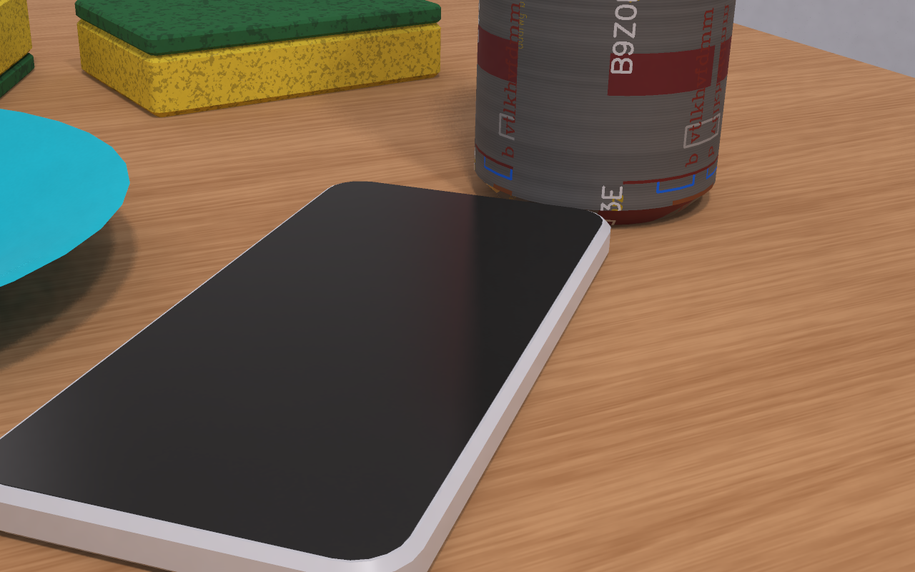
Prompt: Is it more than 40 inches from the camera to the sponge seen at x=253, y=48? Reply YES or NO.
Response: NO

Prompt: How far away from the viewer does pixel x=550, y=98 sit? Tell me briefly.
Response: The depth at pixel x=550, y=98 is 11.2 inches.

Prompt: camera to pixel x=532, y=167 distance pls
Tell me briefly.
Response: The depth of pixel x=532, y=167 is 11.6 inches.

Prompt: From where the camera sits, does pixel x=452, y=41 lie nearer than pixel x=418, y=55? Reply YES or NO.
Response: NO

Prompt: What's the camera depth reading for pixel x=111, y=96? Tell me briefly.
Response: The range from the camera to pixel x=111, y=96 is 15.7 inches.

